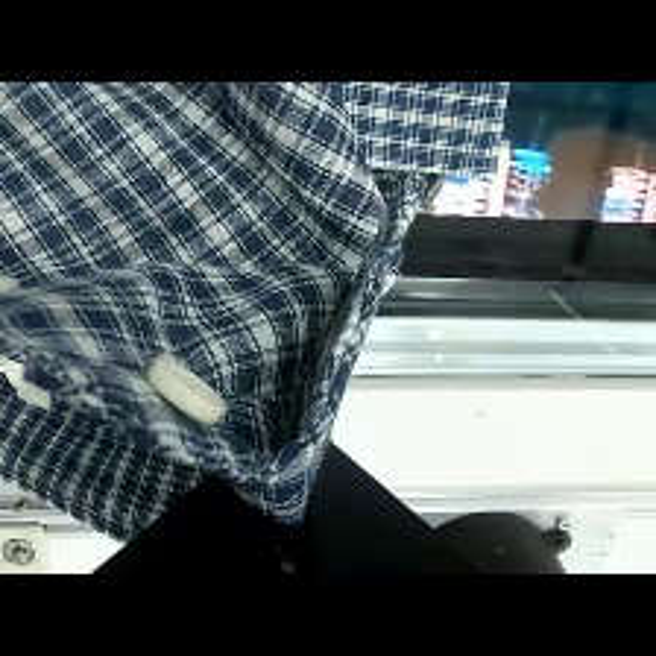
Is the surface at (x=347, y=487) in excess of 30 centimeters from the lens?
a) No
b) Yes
a)
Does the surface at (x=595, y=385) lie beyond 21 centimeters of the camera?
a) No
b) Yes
b)
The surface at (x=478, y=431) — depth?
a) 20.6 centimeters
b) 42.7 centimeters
b)
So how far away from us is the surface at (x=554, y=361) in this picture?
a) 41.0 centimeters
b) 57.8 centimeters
a)
